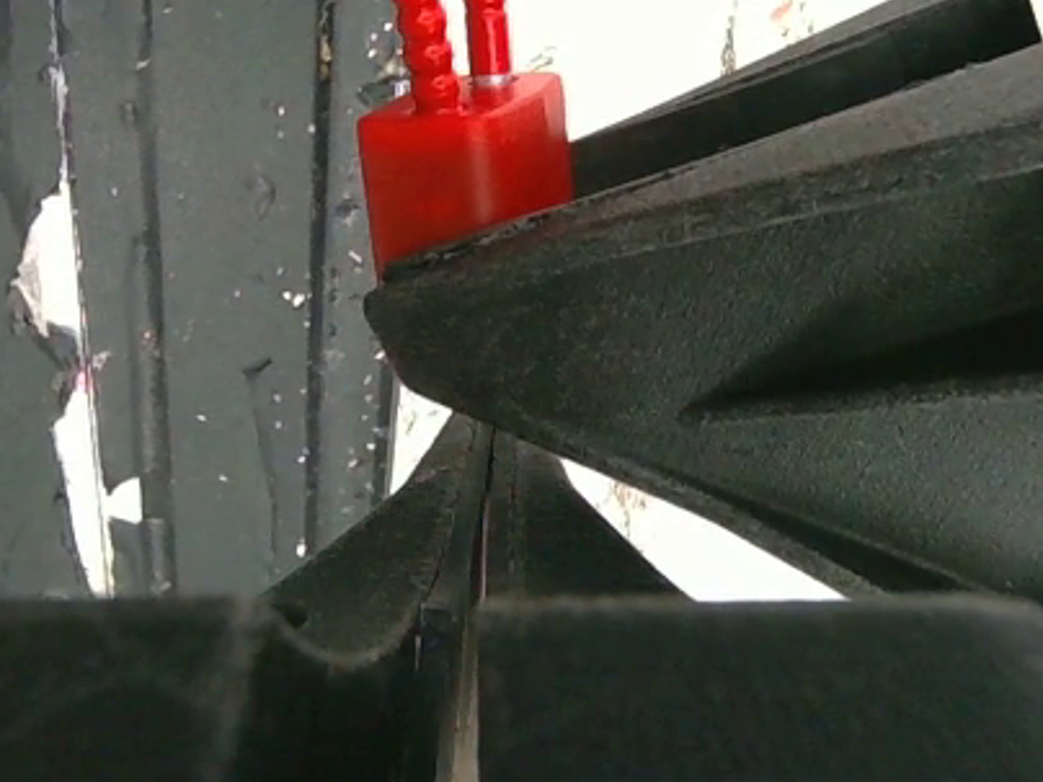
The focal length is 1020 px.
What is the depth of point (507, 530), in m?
0.093
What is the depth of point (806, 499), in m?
0.106
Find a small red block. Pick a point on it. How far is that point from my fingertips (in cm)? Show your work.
Where the fingertips would meet: pixel (499, 421), depth: about 14.9 cm
Small red block: pixel (445, 176), depth: about 11.0 cm
Forward = object depth - fingertip depth = 11.0 - 14.9 = -3.9 cm
Right of the fingertips: about -0.4 cm
Down from the fingertips: about -3.2 cm
Total distance = sqrt(forward^2 + right^2 + down^2) = sqrt((-3.9)^2 + (-0.4)^2 + (-3.2)^2) = 5.1 cm
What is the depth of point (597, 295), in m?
0.103
